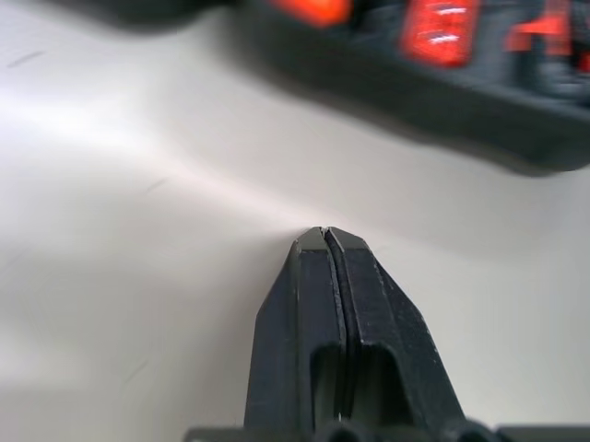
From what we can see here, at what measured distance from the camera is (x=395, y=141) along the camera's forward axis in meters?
0.113

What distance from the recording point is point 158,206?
100 millimetres

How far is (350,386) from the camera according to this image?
64 mm

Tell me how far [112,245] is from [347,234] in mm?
62

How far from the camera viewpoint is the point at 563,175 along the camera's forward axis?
0.116 m

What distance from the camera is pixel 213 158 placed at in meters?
0.106

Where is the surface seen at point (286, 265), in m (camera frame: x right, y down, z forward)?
(-0.002, 0.010, 0.078)

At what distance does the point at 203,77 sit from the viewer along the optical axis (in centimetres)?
11.0

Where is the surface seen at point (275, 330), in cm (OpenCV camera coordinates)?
(-0.3, 1.9, 6.2)

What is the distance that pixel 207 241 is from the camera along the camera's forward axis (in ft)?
0.327

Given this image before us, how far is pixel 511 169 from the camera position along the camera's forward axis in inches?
4.51

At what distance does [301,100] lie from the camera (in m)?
0.113

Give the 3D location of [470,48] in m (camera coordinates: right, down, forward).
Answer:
(0.051, -0.050, 0.105)

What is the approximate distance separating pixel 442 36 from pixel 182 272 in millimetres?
99

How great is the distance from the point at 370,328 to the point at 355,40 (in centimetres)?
7.8

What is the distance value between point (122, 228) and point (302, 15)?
0.250 ft

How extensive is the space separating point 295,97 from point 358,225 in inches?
1.73

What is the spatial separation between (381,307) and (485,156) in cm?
7.7
